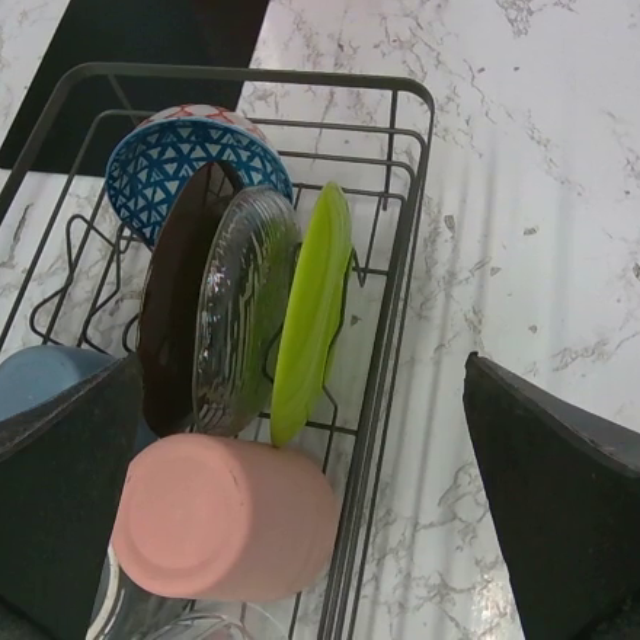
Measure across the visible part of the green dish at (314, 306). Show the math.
Real size ≈ 13.5 cm
Edges: (287, 443), (341, 190)
Size in the image = √((341 − 287)² + (443 − 190)²) = 259 px
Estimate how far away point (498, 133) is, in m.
0.435
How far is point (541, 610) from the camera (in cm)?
10.1
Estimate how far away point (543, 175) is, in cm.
41.5
